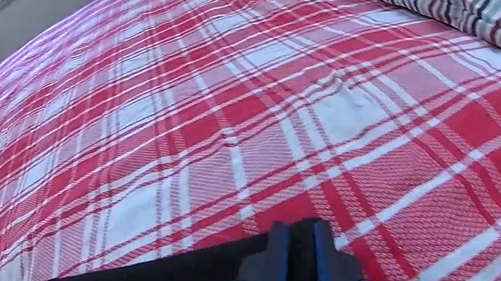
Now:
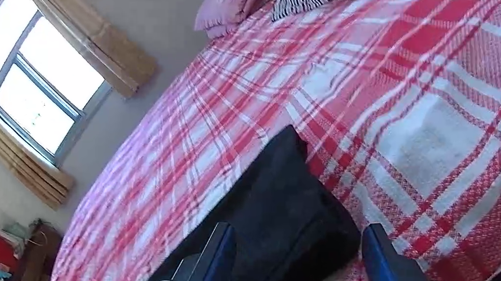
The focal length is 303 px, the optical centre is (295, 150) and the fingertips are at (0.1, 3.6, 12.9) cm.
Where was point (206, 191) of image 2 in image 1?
[127, 179]
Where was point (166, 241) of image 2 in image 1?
[58, 221]
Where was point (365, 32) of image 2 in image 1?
[420, 80]
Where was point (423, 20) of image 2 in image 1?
out of view
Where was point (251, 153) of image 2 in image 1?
[211, 165]
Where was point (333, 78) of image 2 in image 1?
[368, 126]
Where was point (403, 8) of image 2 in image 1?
[479, 84]
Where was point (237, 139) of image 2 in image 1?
[185, 114]
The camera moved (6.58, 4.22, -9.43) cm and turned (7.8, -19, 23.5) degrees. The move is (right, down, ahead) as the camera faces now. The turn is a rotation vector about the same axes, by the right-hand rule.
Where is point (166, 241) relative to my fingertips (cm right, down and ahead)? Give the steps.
Match in image 1: (58, 221)
Lens distortion: too large to triangulate
Depth ≈ 32.3 cm
Right of the camera ≈ -15.3 cm
Down from the camera ≈ 10.8 cm
From the fingertips = (right, down, depth) - fingertips = (-15.3, 10.8, 32.3) - (0.1, 3.6, 12.9) = (-15.4, 7.2, 19.4) cm
Would closing now pinch that exact spot? no
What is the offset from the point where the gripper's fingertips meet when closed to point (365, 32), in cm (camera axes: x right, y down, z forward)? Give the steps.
Match in image 1: (420, 80)
Lens distortion: large, but it has little effect on this depth
Without the rotation = (420, 80) rotated by (-7.8, 19, -23.5) degrees = (510, 39)
Shift in x = 510 - 365 = 145 px
Pixels from centre = 510 - 295 = 215 px
Depth = (focal length * move right - pixels from centre * move ahead) / shift = (303 * 6.58 - 215 * (-9.43)) / 145 = (1993.74 - (-2027.45)) / 145 = 4021.19 / 145 = 27.7 cm
Right of the camera ≈ 6.9 cm
Down from the camera ≈ -11.7 cm
From the fingertips = (right, down, depth) - fingertips = (6.9, -11.7, 27.7) - (0.1, 3.6, 12.9) = (6.8, -15.3, 14.8) cm
Would closing now pinch that exact spot? no
